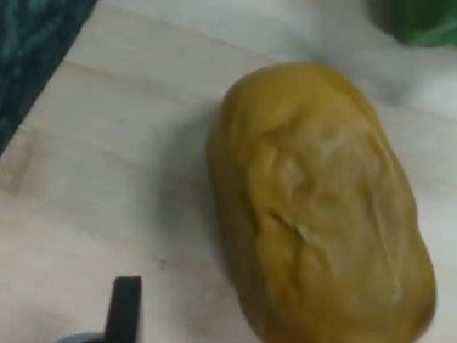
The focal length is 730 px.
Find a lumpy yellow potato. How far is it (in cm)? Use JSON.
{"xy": [329, 264], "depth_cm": 19.0}
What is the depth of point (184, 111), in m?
0.245
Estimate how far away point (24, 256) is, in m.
0.235
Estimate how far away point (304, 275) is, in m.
0.191
